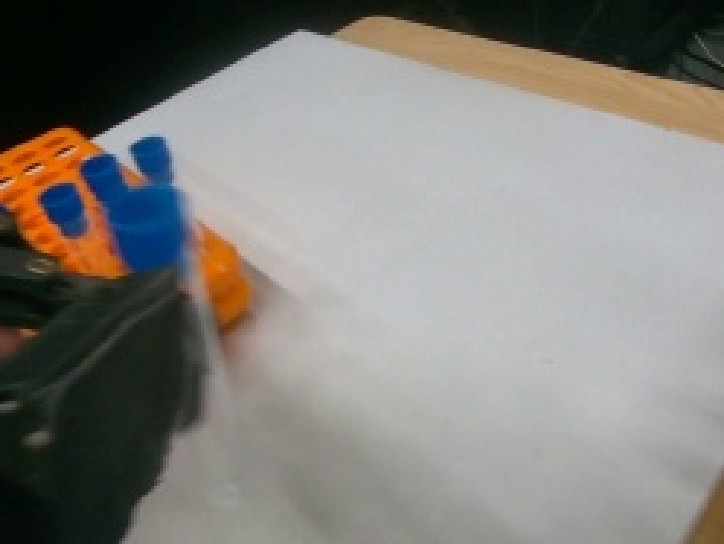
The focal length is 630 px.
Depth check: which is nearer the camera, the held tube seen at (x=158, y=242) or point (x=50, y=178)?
the held tube seen at (x=158, y=242)

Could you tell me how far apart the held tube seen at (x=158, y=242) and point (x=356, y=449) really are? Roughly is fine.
17 cm

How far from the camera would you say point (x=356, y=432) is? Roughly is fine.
28 cm

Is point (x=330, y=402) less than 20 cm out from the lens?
no

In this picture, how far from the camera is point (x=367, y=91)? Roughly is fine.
52 cm

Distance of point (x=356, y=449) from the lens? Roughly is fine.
28 cm

